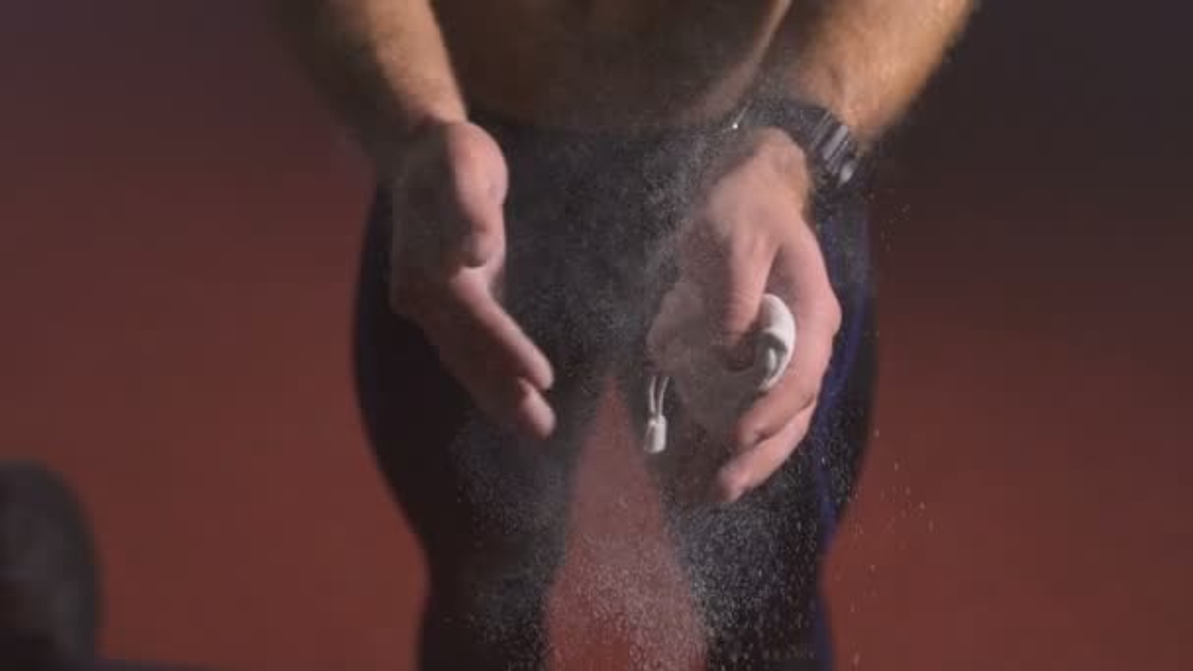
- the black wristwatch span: 7.0 centimetres
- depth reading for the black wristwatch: 101.7 centimetres
